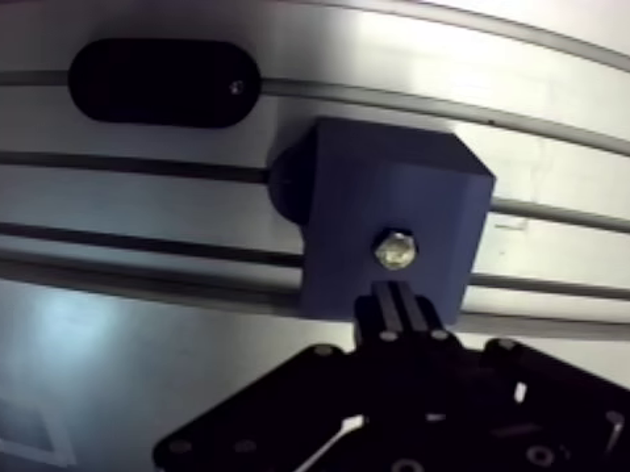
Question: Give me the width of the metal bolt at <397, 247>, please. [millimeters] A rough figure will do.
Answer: 17

